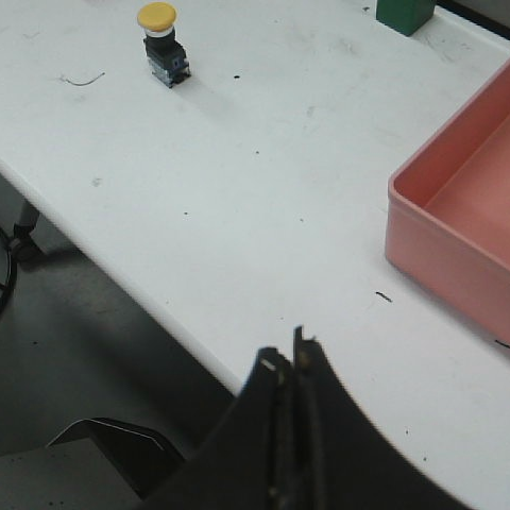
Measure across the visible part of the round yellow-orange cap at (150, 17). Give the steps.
True size ≈ 3.6 cm
Endpoints: (137, 17), (175, 17)
Size in the image = 175 - 137 = 38 px
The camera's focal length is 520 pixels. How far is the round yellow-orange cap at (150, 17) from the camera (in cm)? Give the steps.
Distance from the camera = focal length * true size / size in the image = 520 * 3.6 / 38 = 49.3 cm
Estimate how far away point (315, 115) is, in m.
0.538
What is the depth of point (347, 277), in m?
0.445
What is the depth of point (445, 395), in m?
0.393
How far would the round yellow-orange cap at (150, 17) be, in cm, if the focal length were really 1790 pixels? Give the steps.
Distance from the camera = focal length * true size / size in the image = 1790 * 3.6 / 38 = 169.6 cm
